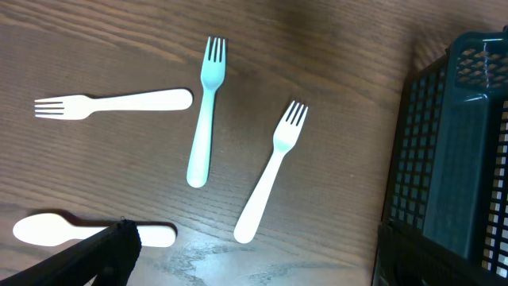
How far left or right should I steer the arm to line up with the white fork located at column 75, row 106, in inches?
7.7 inches left to line up with the white fork located at column 75, row 106.
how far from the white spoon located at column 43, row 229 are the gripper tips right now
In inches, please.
11.2 inches in a straight line.
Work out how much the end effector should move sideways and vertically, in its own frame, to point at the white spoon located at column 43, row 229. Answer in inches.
Aligning the claw with the white spoon located at column 43, row 229 in the gripper's frame takes 8.7 inches left and 5.0 inches down.
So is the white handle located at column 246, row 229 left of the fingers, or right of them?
Left!
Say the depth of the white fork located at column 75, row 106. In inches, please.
10.8 inches.
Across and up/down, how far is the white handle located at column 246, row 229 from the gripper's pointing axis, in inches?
The in-plane displacement from the gripper axis to the white handle located at column 246, row 229 amounts to 0.4 inches left and 5.3 inches down.
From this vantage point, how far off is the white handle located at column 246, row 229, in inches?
Roughly 11.0 inches.
